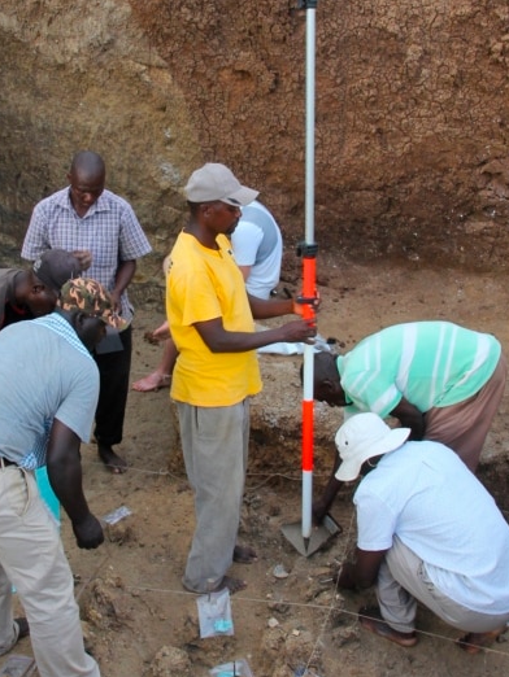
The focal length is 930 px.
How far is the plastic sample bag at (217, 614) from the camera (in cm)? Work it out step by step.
Opposite edges: (211, 592), (217, 637)
Real span: about 17.9 cm
Apparent span = sqrt((217 - 211)^2 + (637 - 592)^2) = 45 px
Distance = focal length * real span / apparent span = 930 * 17.9 / 45 = 369.9 cm
